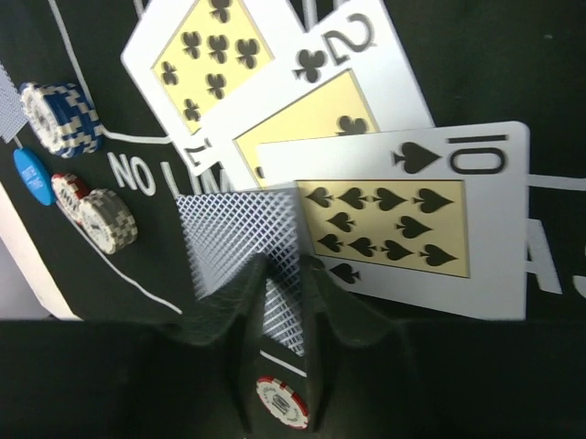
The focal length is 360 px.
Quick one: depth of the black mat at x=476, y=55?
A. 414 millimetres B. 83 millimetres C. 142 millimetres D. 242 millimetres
B

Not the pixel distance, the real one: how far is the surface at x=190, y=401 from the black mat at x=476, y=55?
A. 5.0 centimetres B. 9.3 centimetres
B

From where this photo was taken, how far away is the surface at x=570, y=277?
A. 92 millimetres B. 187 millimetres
A

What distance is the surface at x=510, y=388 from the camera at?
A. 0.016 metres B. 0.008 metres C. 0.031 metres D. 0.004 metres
C

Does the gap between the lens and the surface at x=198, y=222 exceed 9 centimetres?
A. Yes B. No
A

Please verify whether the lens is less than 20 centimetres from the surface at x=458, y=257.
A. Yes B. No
A

